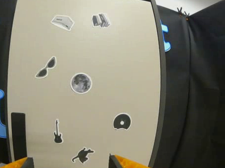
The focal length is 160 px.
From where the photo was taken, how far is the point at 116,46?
39.4 centimetres

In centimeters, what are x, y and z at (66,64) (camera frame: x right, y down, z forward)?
(-10.5, -5.4, 36.8)

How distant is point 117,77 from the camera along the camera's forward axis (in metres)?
0.39

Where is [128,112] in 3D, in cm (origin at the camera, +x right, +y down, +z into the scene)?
(4.2, 8.1, 39.4)

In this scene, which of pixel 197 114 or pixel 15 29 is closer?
pixel 15 29

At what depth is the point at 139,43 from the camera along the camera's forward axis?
0.41 metres

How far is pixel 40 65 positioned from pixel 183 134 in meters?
1.09

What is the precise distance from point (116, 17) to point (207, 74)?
850 millimetres

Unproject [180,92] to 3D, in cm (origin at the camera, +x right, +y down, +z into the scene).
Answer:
(47.9, 6.4, 105.8)

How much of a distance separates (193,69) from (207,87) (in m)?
0.19

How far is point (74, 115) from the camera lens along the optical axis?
0.37 m

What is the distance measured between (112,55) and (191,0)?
161.4 cm

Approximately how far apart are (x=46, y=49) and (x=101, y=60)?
137 millimetres

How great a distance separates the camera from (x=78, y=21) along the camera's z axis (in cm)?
37.6

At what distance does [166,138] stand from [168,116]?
179mm

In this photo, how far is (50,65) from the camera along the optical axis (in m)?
0.36

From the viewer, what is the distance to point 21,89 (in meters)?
0.34

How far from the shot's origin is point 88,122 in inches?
14.66

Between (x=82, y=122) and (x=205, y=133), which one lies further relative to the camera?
(x=205, y=133)

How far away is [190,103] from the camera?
3.447ft
